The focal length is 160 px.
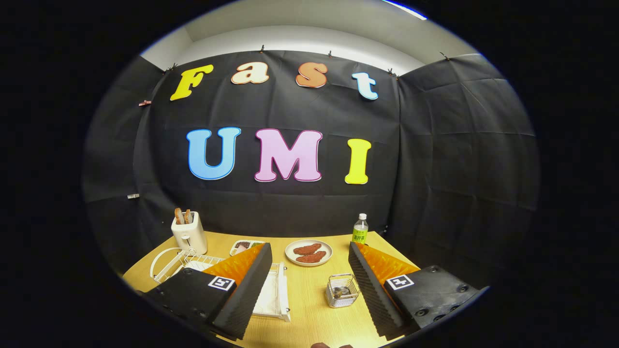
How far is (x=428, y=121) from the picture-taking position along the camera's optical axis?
749 millimetres

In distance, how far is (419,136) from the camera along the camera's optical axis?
0.822 m

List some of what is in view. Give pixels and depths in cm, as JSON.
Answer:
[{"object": "plate", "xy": [309, 253], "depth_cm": 59.9}]

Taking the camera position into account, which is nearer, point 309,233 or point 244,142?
point 244,142

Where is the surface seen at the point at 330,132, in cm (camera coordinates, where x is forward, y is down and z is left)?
(82.0, -29.7, -9.3)

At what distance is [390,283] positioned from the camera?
0.199ft

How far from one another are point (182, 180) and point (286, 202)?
23.78 inches

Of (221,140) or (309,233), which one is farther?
(309,233)

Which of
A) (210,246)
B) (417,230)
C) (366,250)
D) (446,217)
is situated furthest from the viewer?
(417,230)

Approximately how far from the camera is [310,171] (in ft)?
2.663

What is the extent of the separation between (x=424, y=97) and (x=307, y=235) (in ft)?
4.227

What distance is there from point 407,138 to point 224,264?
115.6cm

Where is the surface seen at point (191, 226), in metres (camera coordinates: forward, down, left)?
(0.448, 0.202, 0.468)

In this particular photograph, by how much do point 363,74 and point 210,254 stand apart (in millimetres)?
1490

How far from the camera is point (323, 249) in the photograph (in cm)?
63.9

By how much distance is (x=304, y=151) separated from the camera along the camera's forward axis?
790mm

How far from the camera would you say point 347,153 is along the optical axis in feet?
2.825

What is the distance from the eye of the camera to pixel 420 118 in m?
0.800
